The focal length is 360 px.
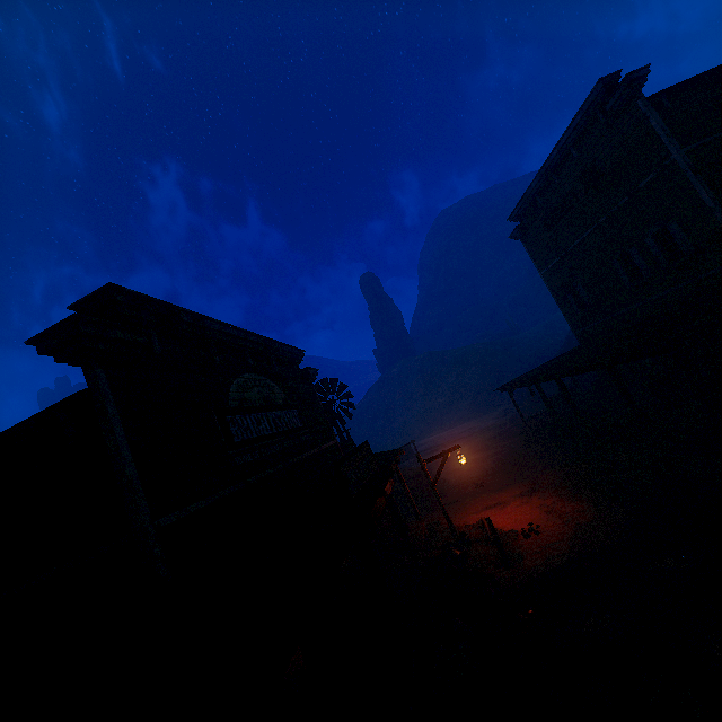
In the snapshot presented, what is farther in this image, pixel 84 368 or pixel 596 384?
pixel 596 384

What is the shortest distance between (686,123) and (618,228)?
3.96 m

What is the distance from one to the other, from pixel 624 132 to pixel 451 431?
3700cm

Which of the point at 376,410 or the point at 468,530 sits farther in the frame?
the point at 376,410

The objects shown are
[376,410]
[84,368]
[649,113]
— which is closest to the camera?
[84,368]

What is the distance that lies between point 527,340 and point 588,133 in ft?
163

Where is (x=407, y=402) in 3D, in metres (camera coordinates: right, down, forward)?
(8.40, 7.39, 64.75)

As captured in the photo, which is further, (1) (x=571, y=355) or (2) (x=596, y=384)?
(2) (x=596, y=384)

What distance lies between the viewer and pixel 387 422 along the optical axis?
231 feet

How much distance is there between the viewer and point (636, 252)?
48.9 feet

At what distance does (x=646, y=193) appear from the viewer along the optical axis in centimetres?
1351

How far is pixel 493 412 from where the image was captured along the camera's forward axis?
45.8 meters

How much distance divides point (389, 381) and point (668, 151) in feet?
222

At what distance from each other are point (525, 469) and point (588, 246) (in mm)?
11184

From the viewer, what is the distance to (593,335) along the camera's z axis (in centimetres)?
1961

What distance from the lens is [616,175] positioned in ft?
47.2

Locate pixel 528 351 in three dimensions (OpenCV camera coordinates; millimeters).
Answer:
(26263, -1503, 56594)

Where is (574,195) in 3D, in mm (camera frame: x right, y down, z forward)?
(9947, -7690, 16797)

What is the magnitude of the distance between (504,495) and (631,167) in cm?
1381

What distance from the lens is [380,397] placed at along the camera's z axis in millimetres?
79062

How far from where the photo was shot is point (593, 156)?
14984 mm

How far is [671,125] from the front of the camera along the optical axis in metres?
12.1

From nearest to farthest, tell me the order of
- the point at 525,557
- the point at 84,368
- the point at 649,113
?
the point at 84,368
the point at 525,557
the point at 649,113
